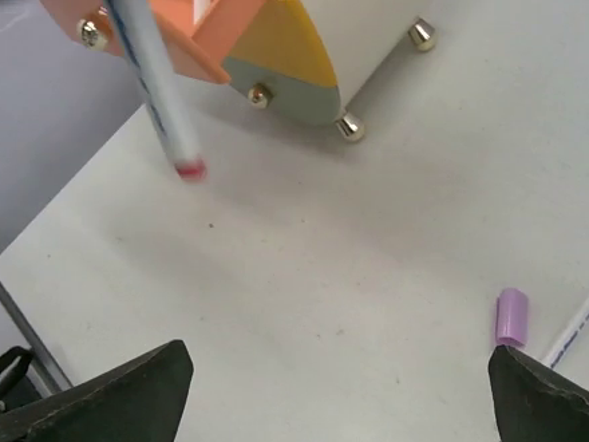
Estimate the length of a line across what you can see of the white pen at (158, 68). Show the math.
Real span ~ 1.0 cm
Edge pixels: (138, 77), (170, 64)
Span in pixels = sqrt((170 - 138)**2 + (77 - 64)**2) = 35 px
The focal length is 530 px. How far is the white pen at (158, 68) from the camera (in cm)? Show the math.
Distance from the camera = focal length * real span / span in pixels = 530 * 1.0 / 35 = 15.1 cm
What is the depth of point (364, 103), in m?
0.54
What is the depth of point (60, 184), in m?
0.69
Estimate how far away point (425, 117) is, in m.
0.50
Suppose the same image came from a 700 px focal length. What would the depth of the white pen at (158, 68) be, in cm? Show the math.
Distance from the camera = focal length * real span / span in pixels = 700 * 1.0 / 35 = 20.0 cm
